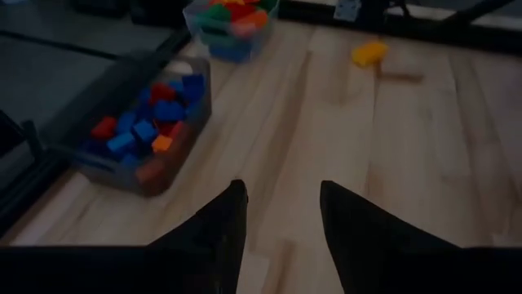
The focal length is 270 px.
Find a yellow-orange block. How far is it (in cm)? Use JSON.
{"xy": [369, 53], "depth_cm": 50.4}
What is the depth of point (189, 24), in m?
0.478
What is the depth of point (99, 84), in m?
0.365
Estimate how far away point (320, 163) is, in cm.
36.1
